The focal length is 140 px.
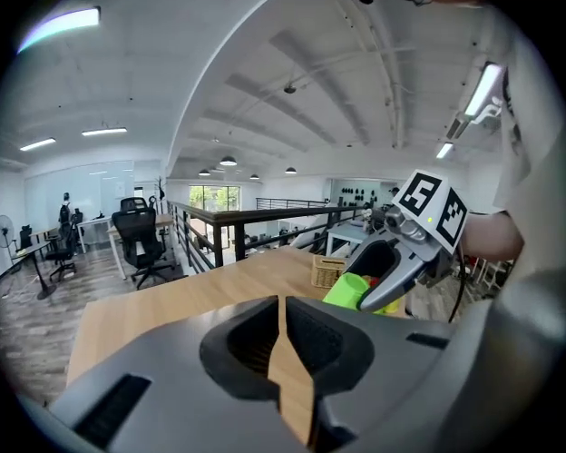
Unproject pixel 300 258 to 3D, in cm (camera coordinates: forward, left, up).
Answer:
(84.7, -11.2, -20.1)

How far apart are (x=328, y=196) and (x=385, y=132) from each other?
3.492 meters

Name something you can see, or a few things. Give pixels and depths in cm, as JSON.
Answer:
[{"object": "green cup", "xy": [349, 292], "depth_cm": 16.4}]

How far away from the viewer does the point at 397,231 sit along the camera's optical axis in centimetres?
16.4

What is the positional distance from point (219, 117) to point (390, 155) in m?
6.184

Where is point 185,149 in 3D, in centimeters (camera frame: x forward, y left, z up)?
(459.0, 407.8, 328.8)

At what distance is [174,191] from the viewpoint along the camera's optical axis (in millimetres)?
5101

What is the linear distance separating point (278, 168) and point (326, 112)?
4.220 metres

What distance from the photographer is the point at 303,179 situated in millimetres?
6635

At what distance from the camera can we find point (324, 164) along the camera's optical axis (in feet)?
19.383

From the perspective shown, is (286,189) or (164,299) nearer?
(164,299)

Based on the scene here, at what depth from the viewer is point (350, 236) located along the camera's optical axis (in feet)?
4.987

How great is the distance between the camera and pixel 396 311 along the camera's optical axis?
1.227 feet

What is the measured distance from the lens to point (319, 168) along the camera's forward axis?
19.856ft

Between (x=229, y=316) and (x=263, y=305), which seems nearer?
(x=229, y=316)

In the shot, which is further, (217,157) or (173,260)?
(217,157)

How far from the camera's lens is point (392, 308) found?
0.380 metres

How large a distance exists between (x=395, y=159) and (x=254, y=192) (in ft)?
21.813
